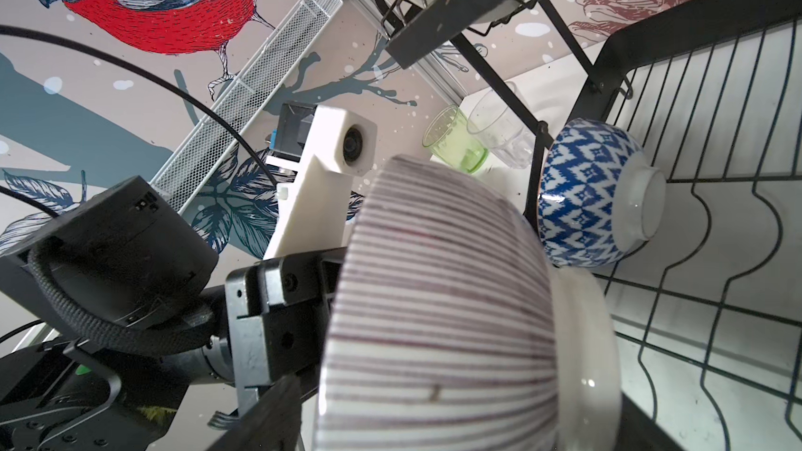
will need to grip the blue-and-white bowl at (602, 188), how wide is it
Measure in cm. 8.9
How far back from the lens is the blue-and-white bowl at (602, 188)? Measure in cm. 21.4
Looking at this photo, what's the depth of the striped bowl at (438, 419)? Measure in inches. 2.0
